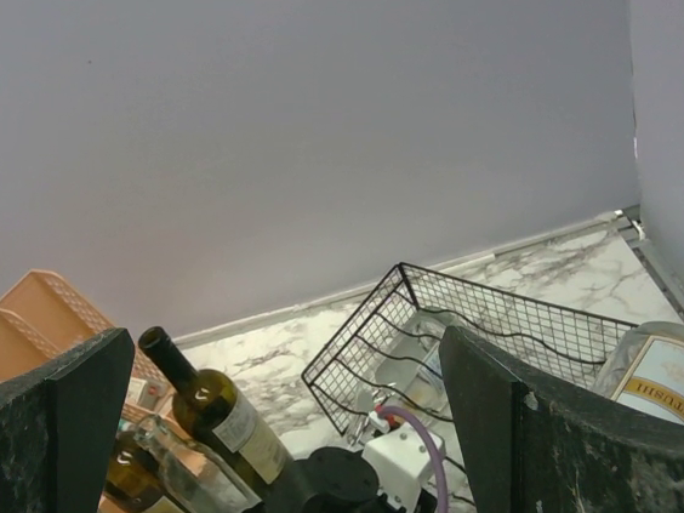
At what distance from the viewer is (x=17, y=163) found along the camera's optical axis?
0.754 meters

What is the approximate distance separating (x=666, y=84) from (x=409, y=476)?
53.2cm

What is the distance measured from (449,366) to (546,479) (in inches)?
2.20

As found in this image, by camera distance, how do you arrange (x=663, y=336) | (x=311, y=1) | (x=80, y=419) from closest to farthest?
(x=80, y=419) < (x=663, y=336) < (x=311, y=1)

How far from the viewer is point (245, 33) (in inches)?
25.72

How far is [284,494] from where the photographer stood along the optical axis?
374 millimetres

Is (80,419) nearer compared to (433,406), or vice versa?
(80,419)

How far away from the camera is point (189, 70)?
67.9 centimetres

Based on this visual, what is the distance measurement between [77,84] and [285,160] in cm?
29.8

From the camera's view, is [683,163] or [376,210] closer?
[683,163]

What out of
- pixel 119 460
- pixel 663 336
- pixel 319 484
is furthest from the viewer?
pixel 119 460

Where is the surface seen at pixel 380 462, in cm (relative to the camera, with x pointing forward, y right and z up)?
(44.7, 3.2, -17.6)

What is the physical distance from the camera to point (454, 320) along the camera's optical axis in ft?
2.180

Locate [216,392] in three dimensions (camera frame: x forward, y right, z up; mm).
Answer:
(546, -133, -144)

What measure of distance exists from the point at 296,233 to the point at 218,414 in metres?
0.367

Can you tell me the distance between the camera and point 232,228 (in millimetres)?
836

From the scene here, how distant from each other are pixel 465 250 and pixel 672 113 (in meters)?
0.337

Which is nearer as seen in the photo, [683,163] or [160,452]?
[160,452]

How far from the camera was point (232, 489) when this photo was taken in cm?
55.1

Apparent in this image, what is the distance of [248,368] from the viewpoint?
2.807 feet

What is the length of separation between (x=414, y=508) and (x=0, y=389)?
0.419 m

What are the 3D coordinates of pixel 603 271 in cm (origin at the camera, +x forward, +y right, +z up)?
(74.8, 35.9, -2.1)

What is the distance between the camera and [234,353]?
2.940ft
